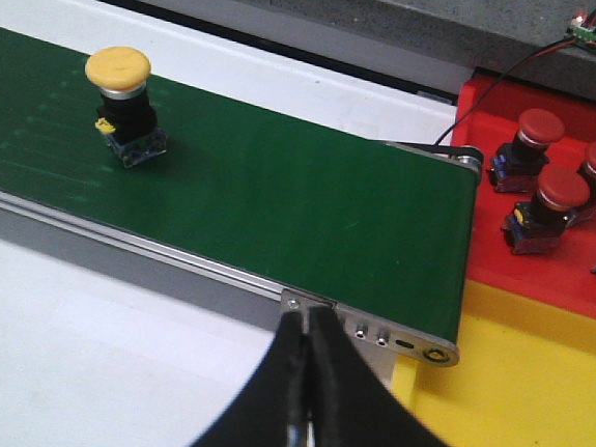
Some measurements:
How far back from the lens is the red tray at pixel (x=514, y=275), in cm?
42.4 cm
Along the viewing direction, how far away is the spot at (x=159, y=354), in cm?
35.7 cm
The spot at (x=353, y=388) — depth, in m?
0.081 m
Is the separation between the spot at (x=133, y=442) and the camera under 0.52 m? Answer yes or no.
yes
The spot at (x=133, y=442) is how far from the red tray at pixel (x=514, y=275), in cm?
31.2 cm
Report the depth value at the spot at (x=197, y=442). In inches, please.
2.7 in
